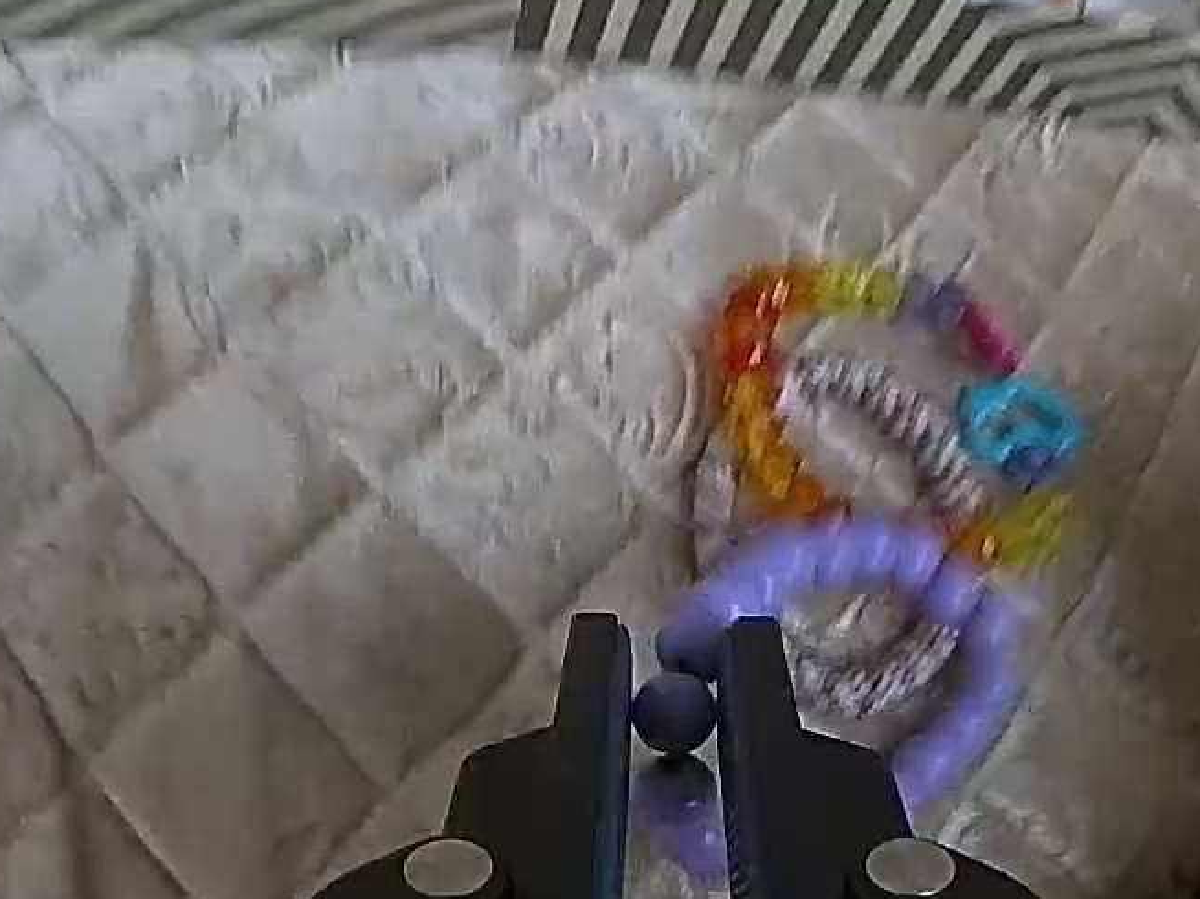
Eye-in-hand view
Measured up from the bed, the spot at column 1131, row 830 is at 0 inches.
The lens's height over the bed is 7 inches.
